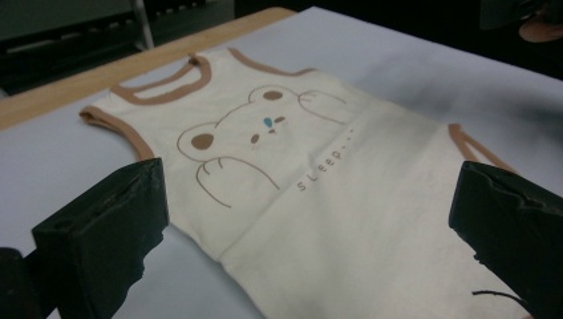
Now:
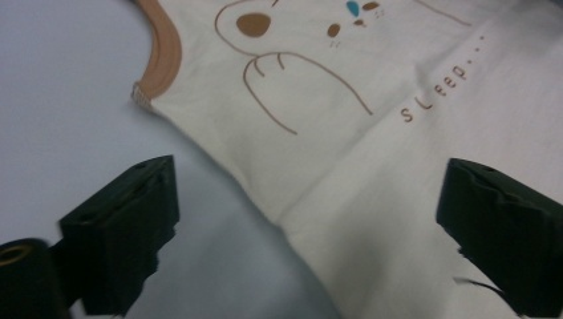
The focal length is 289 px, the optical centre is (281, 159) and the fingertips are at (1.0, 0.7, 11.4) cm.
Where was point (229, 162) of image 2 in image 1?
[188, 228]
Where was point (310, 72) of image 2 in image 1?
[239, 167]
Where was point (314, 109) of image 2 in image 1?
[241, 190]
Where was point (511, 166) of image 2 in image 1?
[367, 209]
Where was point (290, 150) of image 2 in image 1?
[226, 217]
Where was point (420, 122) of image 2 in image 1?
[309, 190]
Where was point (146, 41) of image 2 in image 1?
[132, 160]
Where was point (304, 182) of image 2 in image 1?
[235, 235]
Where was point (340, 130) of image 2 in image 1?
[258, 201]
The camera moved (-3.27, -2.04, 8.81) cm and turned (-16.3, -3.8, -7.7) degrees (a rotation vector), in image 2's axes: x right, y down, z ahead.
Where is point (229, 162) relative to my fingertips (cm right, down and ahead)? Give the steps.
Match in image 1: (188, 228)
Lens distortion: small
Without the rotation = (188, 228) rotated by (16.3, 3.8, 7.7) degrees = (208, 133)
Parallax in y = 133 - 162 = -29 px
Pixels from centre = 133 - 159 = -26 px
Depth = (focal length * move down - pixels from centre * move ahead) / parallax = (289 * (-2.04) - (-26) * 8.81) / (-29) = (-589.56 - (-229.06)) / (-29) = -360.5 / (-29) = 12.4 cm
Right of the camera = (x - centre x) * depth / focal length = (229 - 281) * 12.4 / 289 = -2.2 cm
Down from the camera = (y - centre y) * depth / focal length = (162 - 159) * 12.4 / 289 = 0.1 cm
From the fingertips = (right, down, depth) - fingertips = (-2.2, 0.1, 12.4) - (1.0, 0.7, 11.4) = (-3.2, -0.6, 1.0) cm
Would the fingertips close on that exact spot? maybe
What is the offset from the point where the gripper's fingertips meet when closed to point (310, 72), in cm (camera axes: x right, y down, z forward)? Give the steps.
Match in image 1: (239, 167)
Lens distortion: small
Without the rotation = (239, 167) rotated by (16.3, 3.8, 7.7) degrees = (262, 79)
Parallax in x = 262 - 310 = -48 px
Pixels from centre = 262 - 281 = -19 px
Depth = (focal length * move right - pixels from centre * move ahead) / parallax = (289 * (-3.27) - (-19) * 8.81) / (-48) = (-945.03 - (-167.39)) / (-48) = -777.64 / (-48) = 16.2 cm
Right of the camera = (x - centre x) * depth / focal length = (310 - 281) * 16.2 / 289 = 1.6 cm
Down from the camera = (y - centre y) * depth / focal length = (72 - 159) * 16.2 / 289 = -4.9 cm
From the fingertips = (right, down, depth) - fingertips = (1.6, -4.9, 16.2) - (1.0, 0.7, 11.4) = (0.6, -5.6, 4.8) cm
Would the fingertips close on that exact spot? no
